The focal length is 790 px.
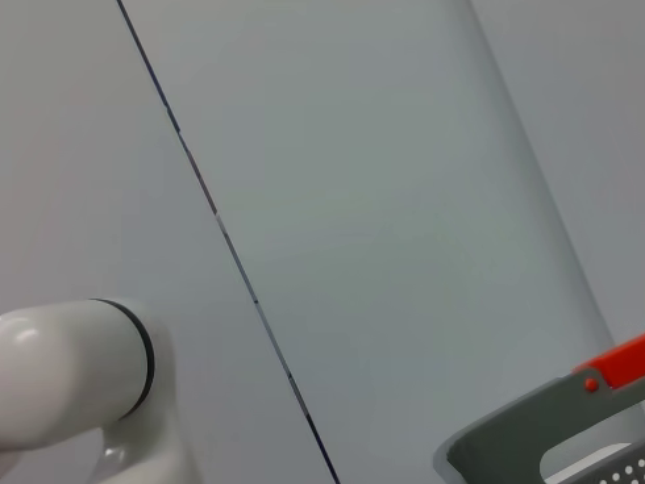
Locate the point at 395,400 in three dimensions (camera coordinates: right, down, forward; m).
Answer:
(0.079, 0.171, 0.853)

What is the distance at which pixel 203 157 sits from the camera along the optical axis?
0.811 m

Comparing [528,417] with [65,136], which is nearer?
[528,417]

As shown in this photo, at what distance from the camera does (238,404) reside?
0.821m

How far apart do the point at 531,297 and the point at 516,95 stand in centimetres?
22.1

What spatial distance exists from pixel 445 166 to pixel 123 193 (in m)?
0.334

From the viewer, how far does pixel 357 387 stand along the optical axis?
845mm

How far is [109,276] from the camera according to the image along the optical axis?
79.8 cm

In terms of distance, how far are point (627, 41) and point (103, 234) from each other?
1.702 feet

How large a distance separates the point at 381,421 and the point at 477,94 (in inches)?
14.42

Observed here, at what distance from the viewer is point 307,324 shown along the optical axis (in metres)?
0.835

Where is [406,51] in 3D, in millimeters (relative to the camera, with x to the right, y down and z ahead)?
(88, -199, 838)

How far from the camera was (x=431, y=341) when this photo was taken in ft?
2.818

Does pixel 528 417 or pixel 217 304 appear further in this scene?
pixel 217 304

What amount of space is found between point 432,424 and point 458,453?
38.0 cm

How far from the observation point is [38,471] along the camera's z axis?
0.779m

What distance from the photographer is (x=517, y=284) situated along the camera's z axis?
869 mm

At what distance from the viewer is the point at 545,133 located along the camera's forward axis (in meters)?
0.807

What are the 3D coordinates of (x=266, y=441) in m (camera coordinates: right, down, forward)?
(-0.058, 0.207, 0.826)

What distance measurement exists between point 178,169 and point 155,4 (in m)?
0.161
